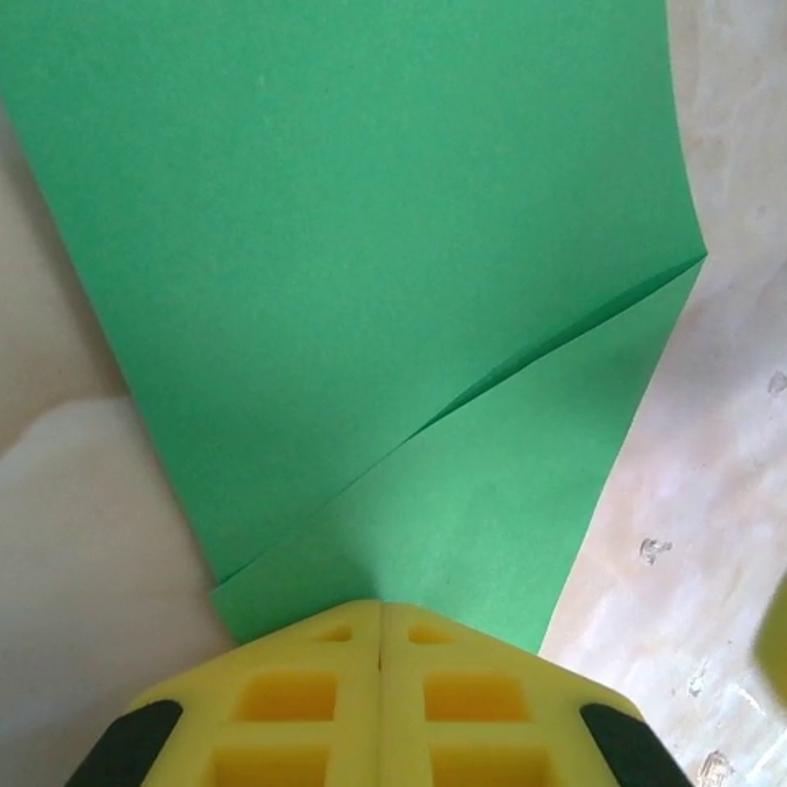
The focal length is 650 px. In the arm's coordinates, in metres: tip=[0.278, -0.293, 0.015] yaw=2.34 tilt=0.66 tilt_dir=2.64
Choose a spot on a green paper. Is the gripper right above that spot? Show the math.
Green paper: pixel (333, 212)
Going straight down, the gripper lands at: (374, 628)
Gap right in the picture ≈ -0.007 m
Gap up in the picture ≈ 0.059 m
Picture right, in the arm's axes = (cos(yaw), sin(yaw)) = (cos(2.34), sin(2.34)) = (-0.696, 0.718)
Picture up, in the arm's axes = (-sin(yaw), cos(yaw)) = (-0.718, -0.696)
Move = gap right * picture right + gap up * picture up = -0.007 * (-0.696, 0.718) + 0.059 * (-0.718, -0.696) = (-0.037, -0.046) m
Goal = tip + move = (0.278, -0.293) + (-0.037, -0.046) = (0.241, -0.339) m
Length of the move = sqrt((-0.037)^2 + (-0.046)^2) = 0.059 m
Lined up (within 0.02 m)? 0.059 >= 0.02, so no
